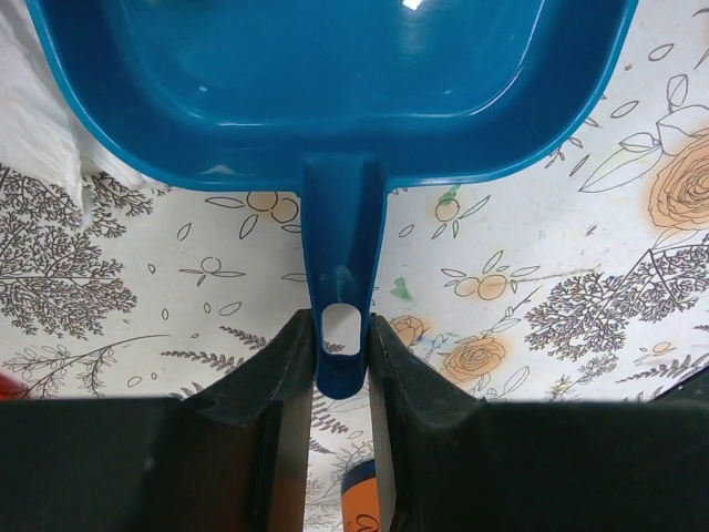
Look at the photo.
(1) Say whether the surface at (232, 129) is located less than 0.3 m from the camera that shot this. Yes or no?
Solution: Yes
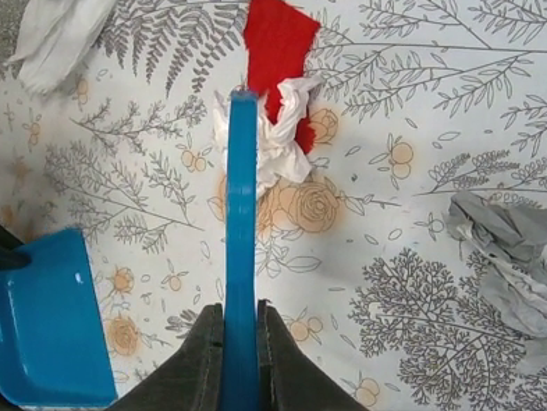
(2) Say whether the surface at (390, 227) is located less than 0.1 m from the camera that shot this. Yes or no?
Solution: No
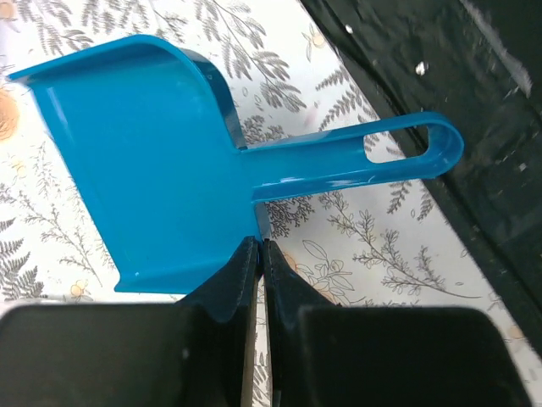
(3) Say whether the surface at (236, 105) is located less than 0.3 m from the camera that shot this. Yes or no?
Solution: Yes
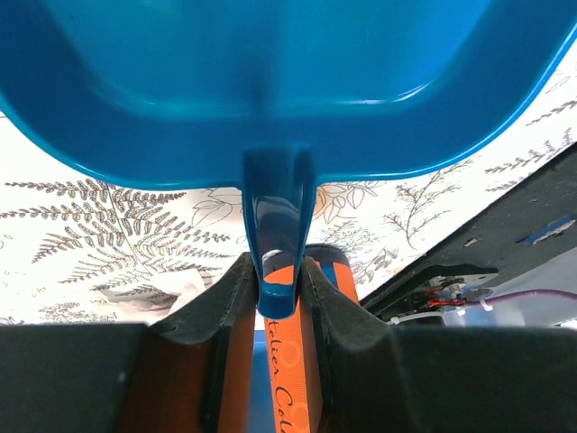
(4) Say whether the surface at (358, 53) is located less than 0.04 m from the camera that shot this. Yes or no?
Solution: No
